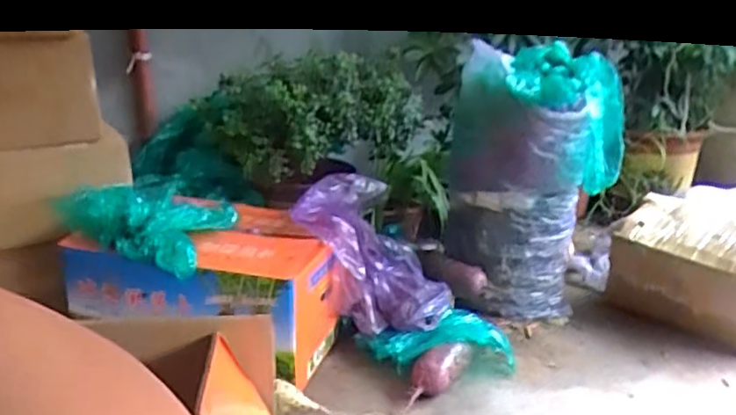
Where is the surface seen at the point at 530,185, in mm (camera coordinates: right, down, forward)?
(308, -41, 1210)

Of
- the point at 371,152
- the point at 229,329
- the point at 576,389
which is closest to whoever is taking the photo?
the point at 229,329

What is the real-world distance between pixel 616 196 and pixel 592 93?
0.718 meters

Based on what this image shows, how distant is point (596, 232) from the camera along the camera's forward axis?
5.696 feet

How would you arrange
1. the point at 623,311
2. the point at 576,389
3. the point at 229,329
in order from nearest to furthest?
the point at 229,329 → the point at 576,389 → the point at 623,311

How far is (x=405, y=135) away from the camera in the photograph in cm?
145.2

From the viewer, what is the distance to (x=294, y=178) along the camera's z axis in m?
1.578

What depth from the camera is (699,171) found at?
189.0 centimetres

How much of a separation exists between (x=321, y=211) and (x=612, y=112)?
1.869 ft

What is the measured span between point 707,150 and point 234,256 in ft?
4.671

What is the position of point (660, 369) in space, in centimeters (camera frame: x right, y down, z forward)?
(55.0, 30.4, 119.3)

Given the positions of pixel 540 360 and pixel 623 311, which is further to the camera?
pixel 623 311

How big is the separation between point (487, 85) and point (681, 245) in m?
0.513

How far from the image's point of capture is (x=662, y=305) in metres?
1.326

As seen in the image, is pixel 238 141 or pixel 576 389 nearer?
pixel 576 389

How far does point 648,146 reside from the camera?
1755 millimetres

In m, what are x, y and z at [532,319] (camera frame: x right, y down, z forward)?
(0.351, 0.239, 1.356)

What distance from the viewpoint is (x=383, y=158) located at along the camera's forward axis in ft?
5.080

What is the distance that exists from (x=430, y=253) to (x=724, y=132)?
3.240ft

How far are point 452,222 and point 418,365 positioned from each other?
0.426 m

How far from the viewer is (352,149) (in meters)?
1.574

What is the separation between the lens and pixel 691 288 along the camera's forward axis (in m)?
1.294
